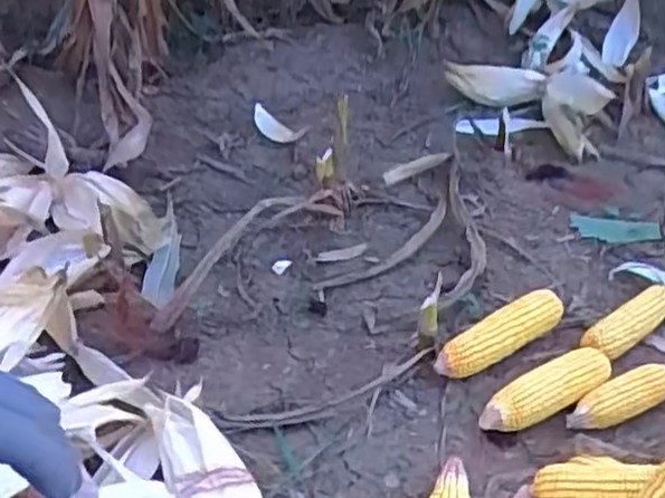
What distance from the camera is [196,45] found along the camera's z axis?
1960mm

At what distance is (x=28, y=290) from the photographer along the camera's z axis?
853 millimetres

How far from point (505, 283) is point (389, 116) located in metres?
0.657

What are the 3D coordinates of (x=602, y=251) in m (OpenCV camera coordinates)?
(0.437, 0.005, 1.232)

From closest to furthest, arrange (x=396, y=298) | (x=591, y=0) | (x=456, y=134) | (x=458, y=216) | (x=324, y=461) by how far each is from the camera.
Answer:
1. (x=324, y=461)
2. (x=396, y=298)
3. (x=458, y=216)
4. (x=456, y=134)
5. (x=591, y=0)

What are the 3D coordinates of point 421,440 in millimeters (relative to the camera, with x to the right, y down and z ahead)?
(107, 230, 925)

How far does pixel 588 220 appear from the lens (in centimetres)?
127.6

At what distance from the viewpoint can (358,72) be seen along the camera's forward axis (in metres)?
1.927

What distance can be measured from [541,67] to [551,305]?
2.556 feet

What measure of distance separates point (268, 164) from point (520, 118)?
0.529m

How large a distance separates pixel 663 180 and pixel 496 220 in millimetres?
354

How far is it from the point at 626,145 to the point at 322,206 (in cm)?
66.6

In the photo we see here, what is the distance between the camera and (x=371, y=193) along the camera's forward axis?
136.7 cm

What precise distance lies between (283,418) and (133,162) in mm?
693

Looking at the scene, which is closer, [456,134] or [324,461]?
[324,461]

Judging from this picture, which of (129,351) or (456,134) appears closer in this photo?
(129,351)

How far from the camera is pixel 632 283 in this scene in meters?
1.154

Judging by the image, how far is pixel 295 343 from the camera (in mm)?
1118

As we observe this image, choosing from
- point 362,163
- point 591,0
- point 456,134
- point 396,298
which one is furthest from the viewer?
point 591,0

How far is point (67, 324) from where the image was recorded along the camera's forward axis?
100.9 centimetres

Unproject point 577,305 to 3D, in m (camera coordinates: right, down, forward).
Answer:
(0.357, 0.082, 1.113)

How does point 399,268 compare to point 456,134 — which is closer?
point 399,268

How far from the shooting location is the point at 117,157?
57.62 inches
